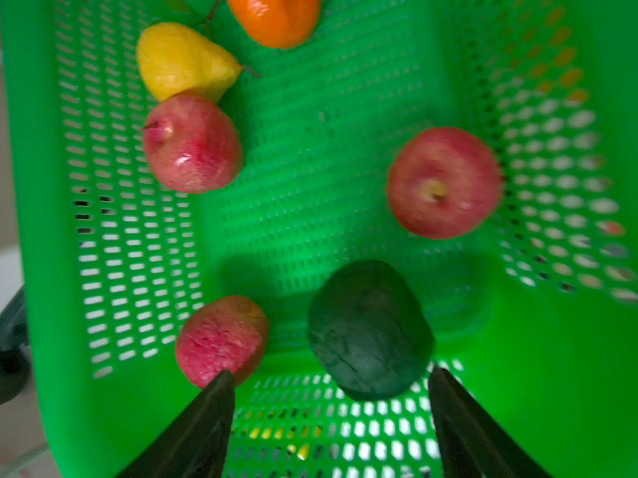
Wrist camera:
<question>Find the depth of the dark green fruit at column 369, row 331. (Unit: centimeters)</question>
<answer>12.1 cm.</answer>
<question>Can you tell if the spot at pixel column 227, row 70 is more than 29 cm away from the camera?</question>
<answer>Nope.</answer>
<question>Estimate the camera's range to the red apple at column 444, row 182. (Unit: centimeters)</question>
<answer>12.4 cm.</answer>
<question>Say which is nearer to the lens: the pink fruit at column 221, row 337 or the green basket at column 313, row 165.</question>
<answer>The pink fruit.</answer>
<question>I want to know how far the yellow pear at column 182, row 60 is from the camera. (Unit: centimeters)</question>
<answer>17.7 cm.</answer>
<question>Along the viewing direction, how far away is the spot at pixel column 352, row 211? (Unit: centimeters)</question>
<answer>18.7 cm.</answer>
